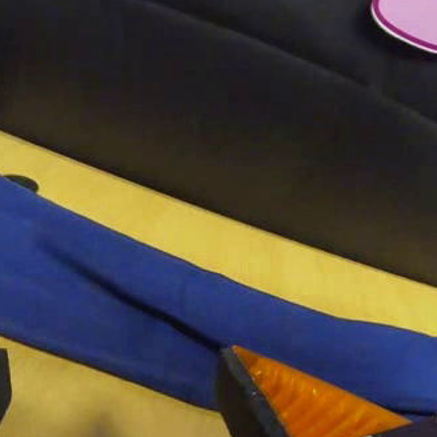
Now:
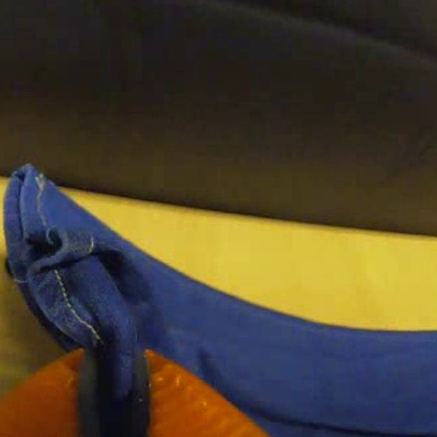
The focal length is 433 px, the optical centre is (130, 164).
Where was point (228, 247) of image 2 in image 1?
[167, 219]
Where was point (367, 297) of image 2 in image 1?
[276, 287]
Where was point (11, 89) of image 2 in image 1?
[37, 54]
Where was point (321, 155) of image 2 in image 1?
[243, 141]
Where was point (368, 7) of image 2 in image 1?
[273, 21]
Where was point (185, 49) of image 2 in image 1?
[149, 41]
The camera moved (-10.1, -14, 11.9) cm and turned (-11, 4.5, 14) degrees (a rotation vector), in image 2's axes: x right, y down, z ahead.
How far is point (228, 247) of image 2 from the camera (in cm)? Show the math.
Match in image 1: (167, 219)
Lens distortion: too large to triangulate
Estimated depth ≈ 48.5 cm
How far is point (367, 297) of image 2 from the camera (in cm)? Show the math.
Match in image 1: (276, 287)
Lens distortion: too large to triangulate
Estimated depth ≈ 41.5 cm
